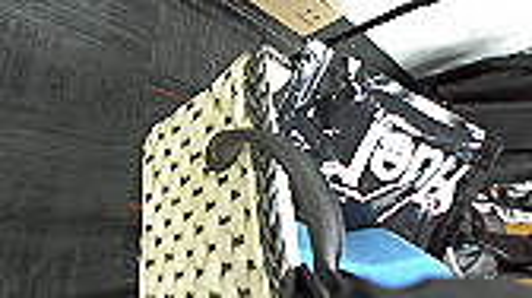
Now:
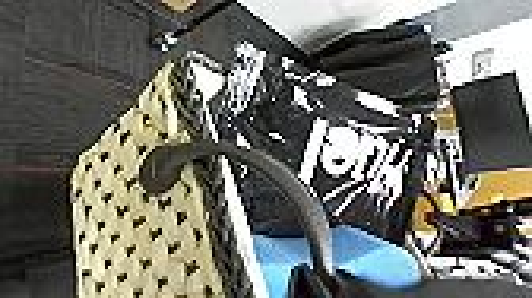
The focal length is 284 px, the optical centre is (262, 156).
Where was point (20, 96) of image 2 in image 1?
[141, 127]
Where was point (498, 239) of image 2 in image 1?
out of view
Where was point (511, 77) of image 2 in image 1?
out of view
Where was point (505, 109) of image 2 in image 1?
out of view
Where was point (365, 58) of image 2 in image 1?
[505, 90]
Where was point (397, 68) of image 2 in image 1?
out of view
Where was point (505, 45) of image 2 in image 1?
out of view
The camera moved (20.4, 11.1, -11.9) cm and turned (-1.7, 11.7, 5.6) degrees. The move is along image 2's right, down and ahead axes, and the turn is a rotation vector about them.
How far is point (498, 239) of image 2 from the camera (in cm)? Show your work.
In image 1: out of view, so can't triangulate
Depth by eye ≈ 37.5 cm
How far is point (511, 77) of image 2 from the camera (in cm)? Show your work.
In image 1: out of view, so can't triangulate
Depth by eye ≈ 175.9 cm
